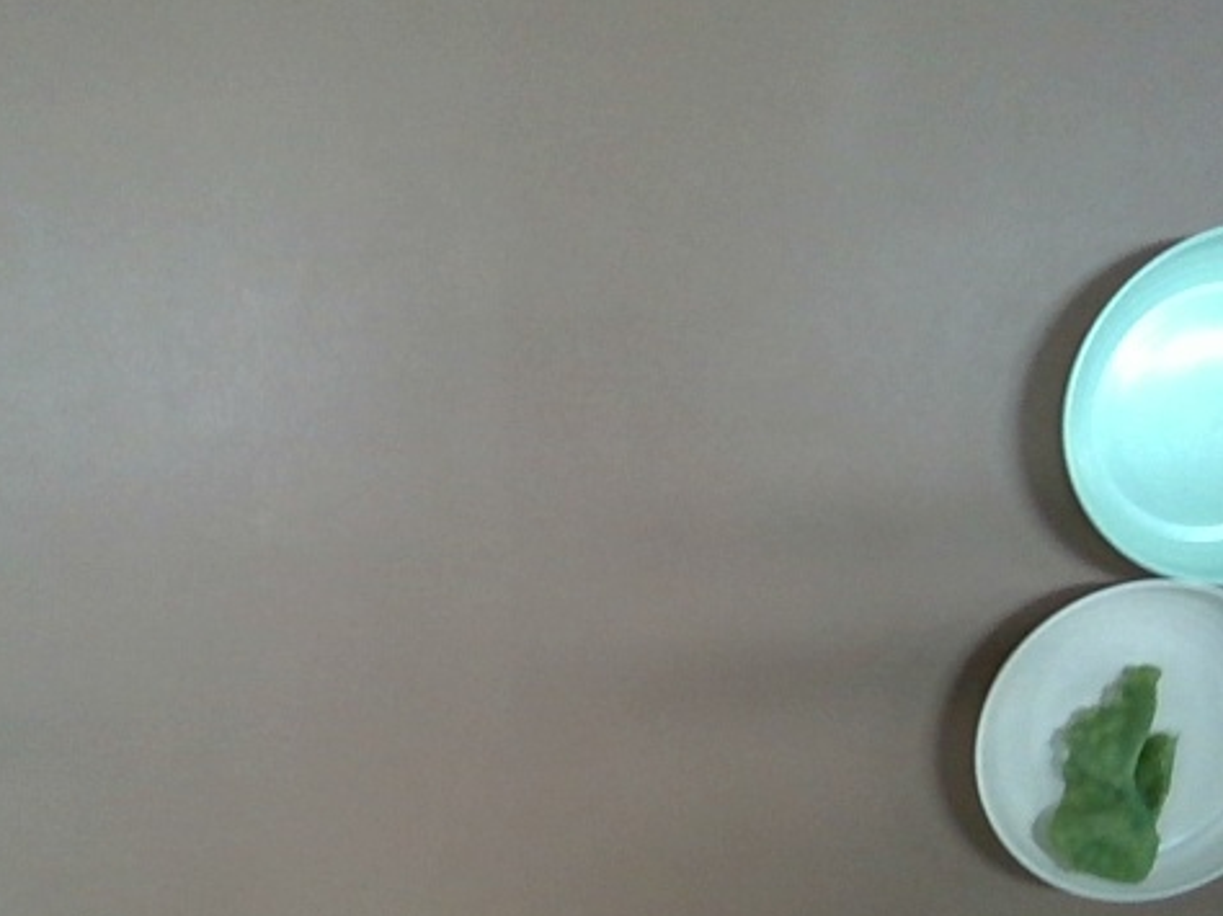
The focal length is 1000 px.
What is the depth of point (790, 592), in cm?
59.8
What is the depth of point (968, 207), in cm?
55.6
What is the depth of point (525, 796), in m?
0.624
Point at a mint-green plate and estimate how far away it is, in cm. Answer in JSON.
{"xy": [1185, 424], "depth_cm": 56.9}
